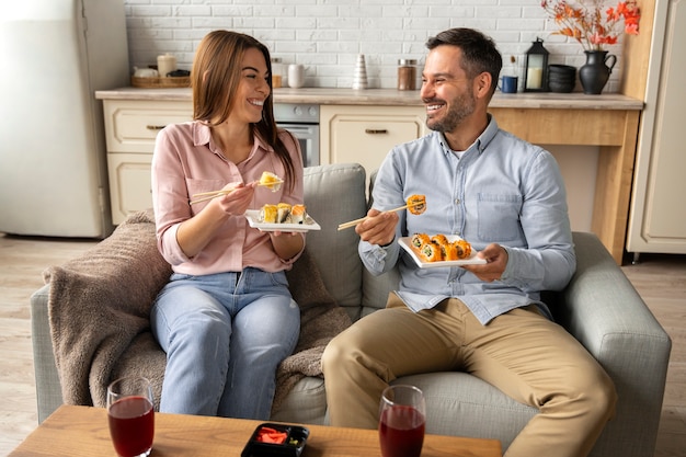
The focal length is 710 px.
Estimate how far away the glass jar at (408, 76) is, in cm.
399.8
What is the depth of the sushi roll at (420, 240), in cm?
177.6
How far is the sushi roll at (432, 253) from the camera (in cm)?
169.5
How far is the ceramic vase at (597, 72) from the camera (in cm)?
376.2
